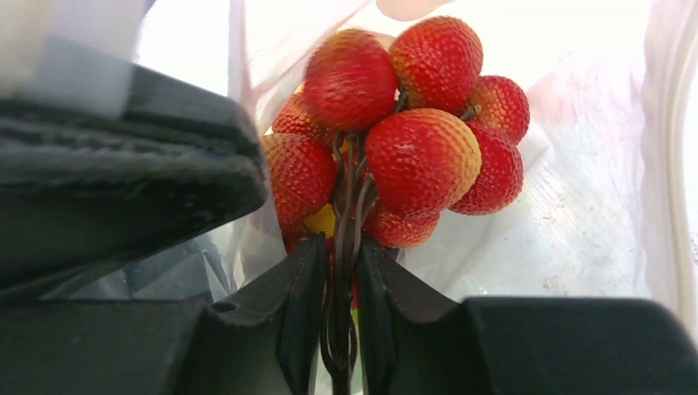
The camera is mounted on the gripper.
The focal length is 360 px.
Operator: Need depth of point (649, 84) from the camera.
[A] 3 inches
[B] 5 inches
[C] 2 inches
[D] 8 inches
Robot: D
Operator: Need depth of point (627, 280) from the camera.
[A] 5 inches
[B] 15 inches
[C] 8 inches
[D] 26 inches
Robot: C
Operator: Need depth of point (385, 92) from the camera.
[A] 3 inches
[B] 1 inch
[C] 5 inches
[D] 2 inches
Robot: C
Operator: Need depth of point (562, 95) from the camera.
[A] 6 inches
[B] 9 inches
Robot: B
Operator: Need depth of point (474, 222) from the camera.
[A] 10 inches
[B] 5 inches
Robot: A
